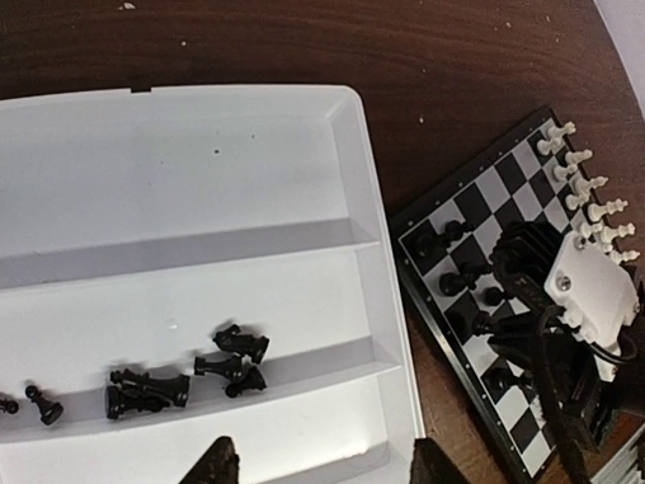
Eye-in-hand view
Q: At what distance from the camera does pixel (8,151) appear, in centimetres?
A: 21.2 cm.
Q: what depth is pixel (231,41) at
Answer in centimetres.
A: Depth: 28.9 cm.
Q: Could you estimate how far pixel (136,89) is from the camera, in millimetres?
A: Roughly 256 mm from the viewpoint.
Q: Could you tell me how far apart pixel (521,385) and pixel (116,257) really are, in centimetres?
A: It comes to 31.7 cm.
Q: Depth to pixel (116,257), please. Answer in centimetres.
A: 23.3 cm or so.
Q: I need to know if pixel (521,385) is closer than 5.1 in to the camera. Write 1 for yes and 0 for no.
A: 0
